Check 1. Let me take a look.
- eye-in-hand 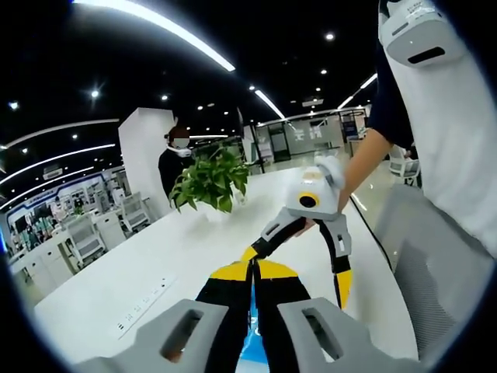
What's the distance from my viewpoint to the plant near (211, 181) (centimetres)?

65.4

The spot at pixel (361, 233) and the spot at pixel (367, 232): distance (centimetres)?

1.8

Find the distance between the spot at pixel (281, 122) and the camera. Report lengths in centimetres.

527.4

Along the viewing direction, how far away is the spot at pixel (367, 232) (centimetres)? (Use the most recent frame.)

38.8

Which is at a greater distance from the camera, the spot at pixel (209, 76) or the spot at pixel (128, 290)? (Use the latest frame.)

spot at pixel (209, 76)

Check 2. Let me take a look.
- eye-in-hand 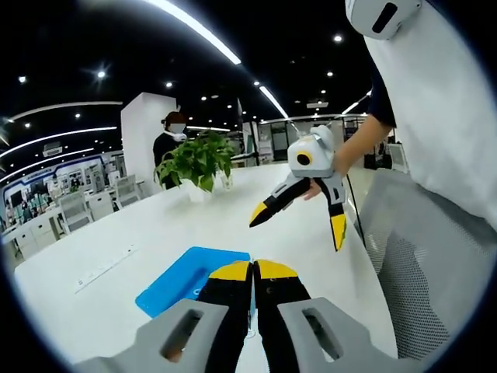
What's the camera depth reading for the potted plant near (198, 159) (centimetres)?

63.0

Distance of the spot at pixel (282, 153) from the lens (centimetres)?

545.7

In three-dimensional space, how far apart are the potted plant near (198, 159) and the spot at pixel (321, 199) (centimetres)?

50.5

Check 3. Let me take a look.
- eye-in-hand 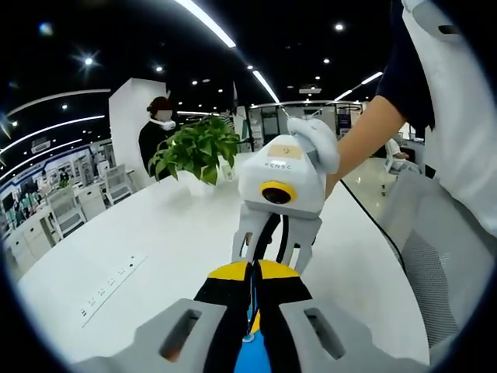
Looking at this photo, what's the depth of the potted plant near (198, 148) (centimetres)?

55.5

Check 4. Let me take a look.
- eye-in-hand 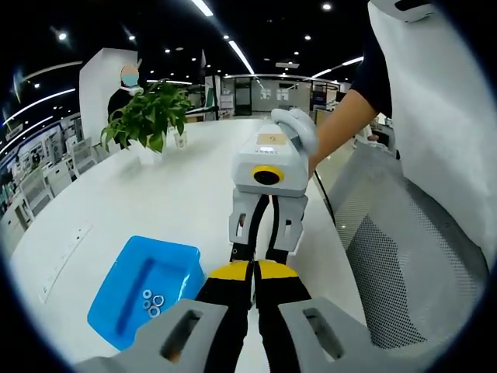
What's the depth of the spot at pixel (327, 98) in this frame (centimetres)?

488.6

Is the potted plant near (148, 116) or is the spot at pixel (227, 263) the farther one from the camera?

potted plant near (148, 116)

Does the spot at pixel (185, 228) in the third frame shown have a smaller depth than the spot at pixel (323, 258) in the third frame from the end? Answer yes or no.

No.

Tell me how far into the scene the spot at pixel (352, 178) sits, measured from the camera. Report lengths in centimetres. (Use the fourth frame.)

30.9

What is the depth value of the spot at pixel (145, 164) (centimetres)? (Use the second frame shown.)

266.8

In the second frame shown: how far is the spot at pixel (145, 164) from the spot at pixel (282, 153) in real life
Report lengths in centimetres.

424.4

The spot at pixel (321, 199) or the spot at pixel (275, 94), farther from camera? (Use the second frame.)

spot at pixel (275, 94)

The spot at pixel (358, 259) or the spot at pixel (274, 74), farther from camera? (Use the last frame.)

spot at pixel (274, 74)

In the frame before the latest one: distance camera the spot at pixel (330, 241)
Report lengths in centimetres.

31.8

